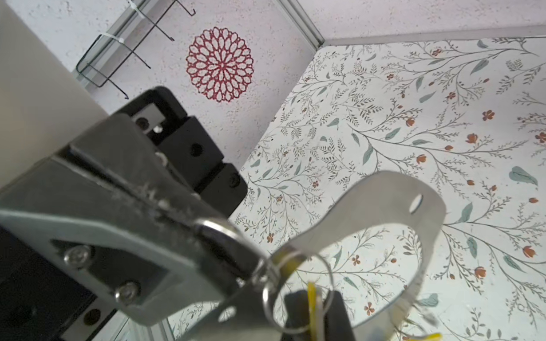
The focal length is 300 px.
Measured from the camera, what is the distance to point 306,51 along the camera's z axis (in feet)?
2.783

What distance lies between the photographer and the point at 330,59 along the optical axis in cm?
73.0

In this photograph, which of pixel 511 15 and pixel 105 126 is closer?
pixel 105 126

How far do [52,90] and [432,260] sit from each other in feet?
1.266

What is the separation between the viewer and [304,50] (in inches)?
33.32

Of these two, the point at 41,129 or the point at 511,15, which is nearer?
the point at 41,129

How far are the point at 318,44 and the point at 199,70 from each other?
1.143 ft

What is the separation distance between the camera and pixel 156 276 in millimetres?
120

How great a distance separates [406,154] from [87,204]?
44.3 centimetres

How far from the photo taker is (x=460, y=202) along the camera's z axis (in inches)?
14.06

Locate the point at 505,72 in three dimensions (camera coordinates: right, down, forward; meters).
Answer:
(0.346, -0.135, 0.383)

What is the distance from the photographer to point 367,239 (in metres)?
0.432

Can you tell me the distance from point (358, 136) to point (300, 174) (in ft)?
0.458

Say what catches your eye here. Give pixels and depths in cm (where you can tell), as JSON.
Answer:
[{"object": "yellow key", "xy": [313, 338], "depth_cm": 7.6}, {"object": "small split ring", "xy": [265, 300]}, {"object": "keyring", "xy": [298, 295]}]

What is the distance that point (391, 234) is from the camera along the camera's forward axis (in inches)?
16.07

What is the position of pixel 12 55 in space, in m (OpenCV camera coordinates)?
(-0.086, -0.037, 0.113)

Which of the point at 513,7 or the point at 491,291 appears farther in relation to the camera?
the point at 513,7

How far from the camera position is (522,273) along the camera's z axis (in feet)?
0.929
